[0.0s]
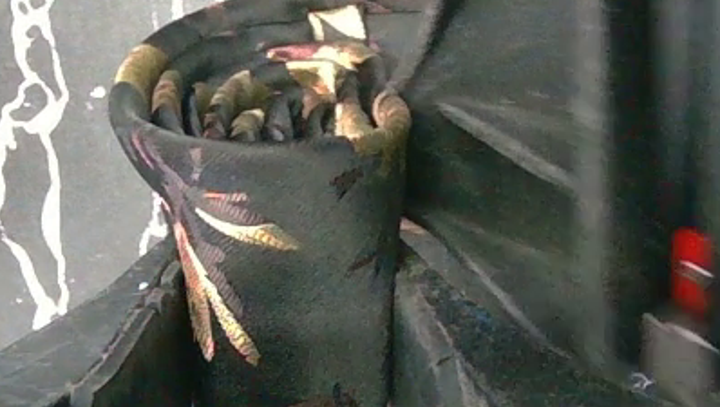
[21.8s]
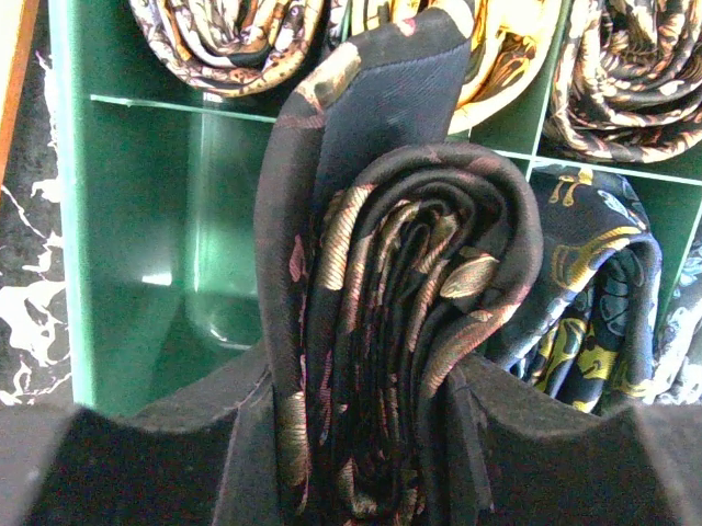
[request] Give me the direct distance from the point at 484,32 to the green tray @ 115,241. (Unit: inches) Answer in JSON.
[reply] {"value_in": 4.9}
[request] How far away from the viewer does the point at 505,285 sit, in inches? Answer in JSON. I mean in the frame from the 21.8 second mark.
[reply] {"value_in": 3.7}
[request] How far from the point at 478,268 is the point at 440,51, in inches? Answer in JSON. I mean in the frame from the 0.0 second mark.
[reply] {"value_in": 1.3}
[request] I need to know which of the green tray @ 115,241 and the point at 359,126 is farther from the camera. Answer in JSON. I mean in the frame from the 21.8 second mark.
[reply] {"value": "green tray @ 115,241"}
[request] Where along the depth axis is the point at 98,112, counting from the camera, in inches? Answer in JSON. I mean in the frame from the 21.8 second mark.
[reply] {"value_in": 4.8}
